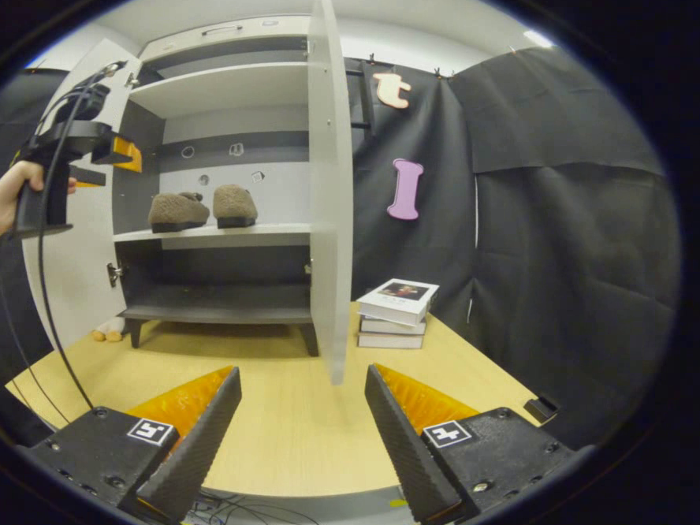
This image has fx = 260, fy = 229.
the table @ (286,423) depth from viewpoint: 0.31m
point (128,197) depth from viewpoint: 0.44m
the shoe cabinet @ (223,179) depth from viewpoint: 0.66m
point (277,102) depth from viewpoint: 0.62m
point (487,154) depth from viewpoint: 0.94m
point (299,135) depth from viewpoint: 0.68m
